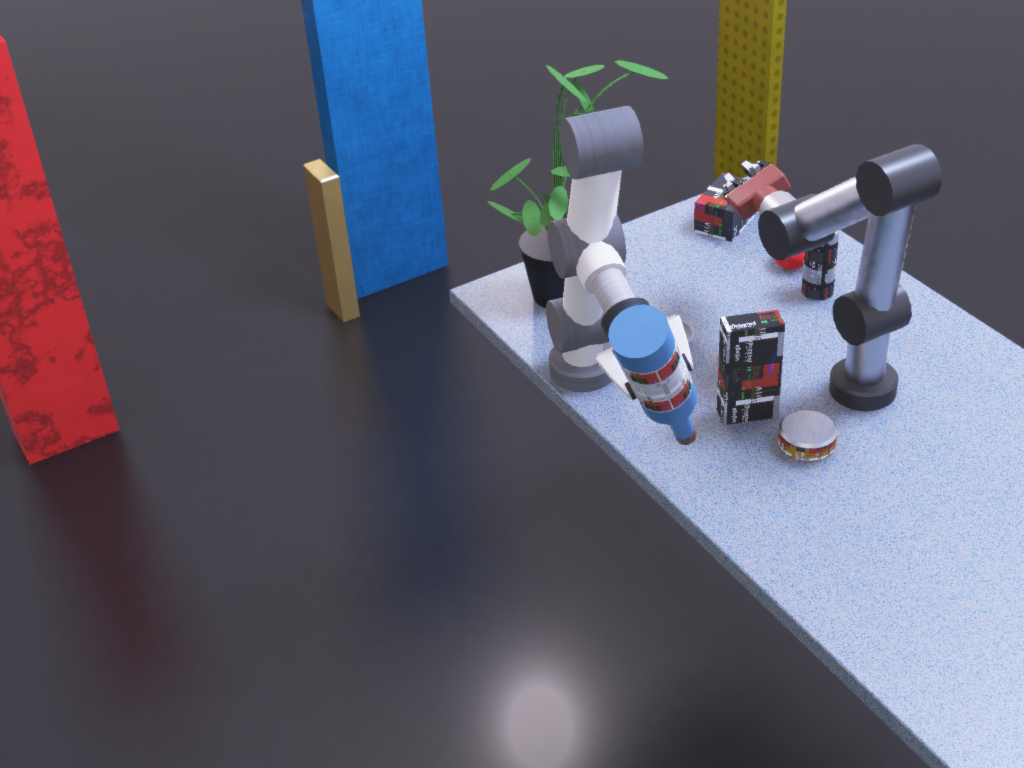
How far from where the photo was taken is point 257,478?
3.29 meters

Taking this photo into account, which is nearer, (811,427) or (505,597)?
(811,427)

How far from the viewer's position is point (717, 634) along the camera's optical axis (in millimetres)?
2845

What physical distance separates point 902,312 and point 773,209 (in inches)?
9.46

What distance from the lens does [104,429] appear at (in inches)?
134.83

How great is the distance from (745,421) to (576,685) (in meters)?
0.81

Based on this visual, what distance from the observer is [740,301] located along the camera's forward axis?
2.44 m

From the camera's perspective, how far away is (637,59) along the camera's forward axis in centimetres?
484.4

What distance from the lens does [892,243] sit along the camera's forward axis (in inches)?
79.43

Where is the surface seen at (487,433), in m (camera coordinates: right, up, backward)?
(-0.057, -0.115, -3.366)

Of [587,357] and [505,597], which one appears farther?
[505,597]

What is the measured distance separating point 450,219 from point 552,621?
1.56m

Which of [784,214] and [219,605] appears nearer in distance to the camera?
[784,214]

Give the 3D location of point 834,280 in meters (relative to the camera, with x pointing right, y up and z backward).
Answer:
(0.537, 0.172, -2.416)

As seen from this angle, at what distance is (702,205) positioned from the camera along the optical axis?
101.27 inches

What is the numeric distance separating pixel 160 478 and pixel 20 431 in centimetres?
33.7

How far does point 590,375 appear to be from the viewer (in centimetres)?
225.2
